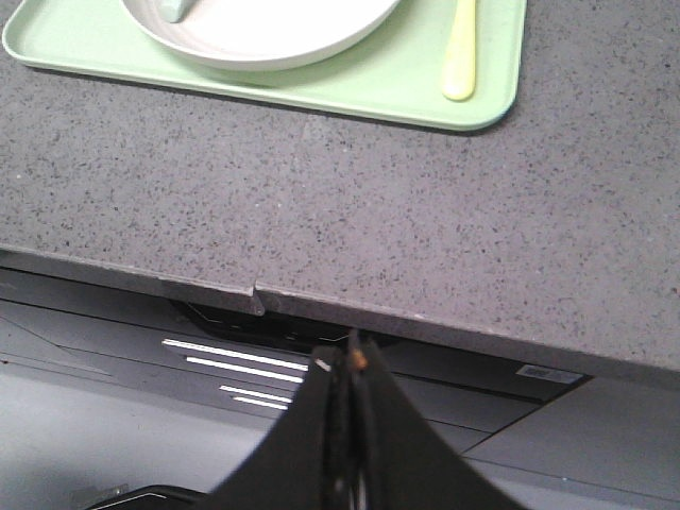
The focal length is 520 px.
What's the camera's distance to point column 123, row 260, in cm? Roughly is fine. 31
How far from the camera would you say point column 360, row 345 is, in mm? 114
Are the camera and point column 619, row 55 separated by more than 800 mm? no
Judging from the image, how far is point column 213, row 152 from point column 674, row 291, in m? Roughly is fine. 0.29
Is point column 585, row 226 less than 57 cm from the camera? yes
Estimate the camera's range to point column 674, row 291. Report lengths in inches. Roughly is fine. 11
